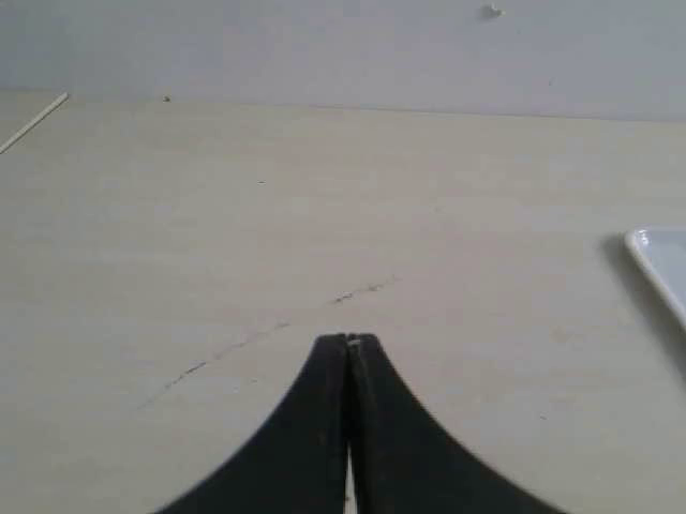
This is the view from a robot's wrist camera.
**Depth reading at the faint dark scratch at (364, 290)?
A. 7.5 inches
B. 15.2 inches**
B.

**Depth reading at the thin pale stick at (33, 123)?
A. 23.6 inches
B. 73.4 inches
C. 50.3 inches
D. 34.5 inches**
A.

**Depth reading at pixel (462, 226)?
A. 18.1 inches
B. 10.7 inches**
A.

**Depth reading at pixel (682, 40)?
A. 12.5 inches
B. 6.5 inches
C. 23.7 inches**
C.

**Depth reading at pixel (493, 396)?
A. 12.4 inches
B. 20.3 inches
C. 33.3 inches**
A.

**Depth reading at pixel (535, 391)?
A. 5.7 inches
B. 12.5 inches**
B.

